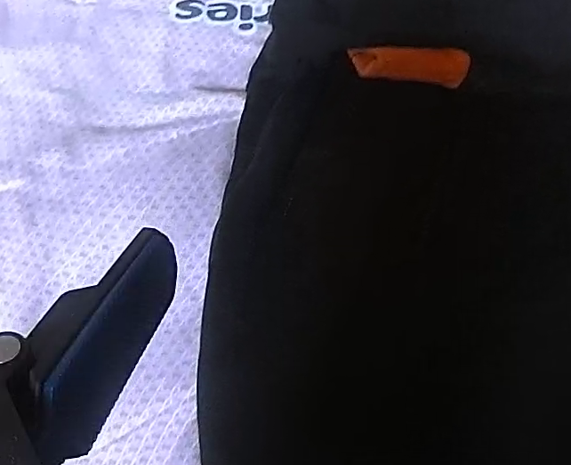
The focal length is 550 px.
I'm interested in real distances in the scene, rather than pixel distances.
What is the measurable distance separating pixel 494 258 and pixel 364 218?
0.053 meters

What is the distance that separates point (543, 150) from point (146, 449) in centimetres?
20.8

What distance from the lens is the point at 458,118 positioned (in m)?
0.237

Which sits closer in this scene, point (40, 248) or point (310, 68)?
point (40, 248)

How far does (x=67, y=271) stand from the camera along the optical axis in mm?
212

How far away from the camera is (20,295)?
8.08 inches

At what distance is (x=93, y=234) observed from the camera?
21.9 centimetres

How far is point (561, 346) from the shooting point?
0.596 feet

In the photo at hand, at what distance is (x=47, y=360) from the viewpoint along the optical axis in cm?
7.9

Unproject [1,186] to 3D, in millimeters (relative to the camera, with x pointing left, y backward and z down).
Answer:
(132, -229, -12)

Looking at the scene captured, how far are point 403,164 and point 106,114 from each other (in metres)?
0.143

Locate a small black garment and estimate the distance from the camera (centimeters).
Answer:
[530,196], 21.4 centimeters

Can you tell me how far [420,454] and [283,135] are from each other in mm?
135

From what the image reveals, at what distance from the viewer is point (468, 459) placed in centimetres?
16.9

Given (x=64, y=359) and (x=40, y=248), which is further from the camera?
(x=40, y=248)

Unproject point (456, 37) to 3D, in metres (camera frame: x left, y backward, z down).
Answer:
(-0.085, -0.251, -0.096)

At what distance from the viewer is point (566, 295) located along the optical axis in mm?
191

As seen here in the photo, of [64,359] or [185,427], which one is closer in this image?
[64,359]
